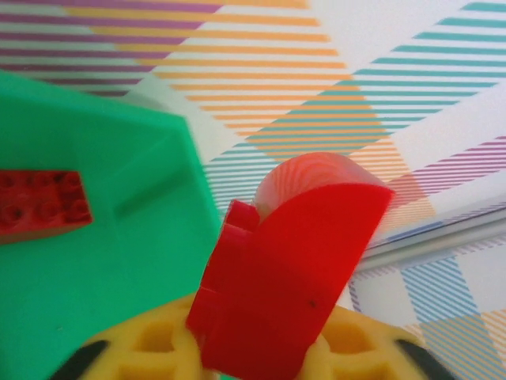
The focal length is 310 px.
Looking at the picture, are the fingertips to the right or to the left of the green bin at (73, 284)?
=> Right
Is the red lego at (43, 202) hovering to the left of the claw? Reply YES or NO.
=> YES
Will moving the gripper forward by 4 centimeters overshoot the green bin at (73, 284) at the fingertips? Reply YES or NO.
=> NO
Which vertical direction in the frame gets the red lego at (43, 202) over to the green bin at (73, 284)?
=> Down
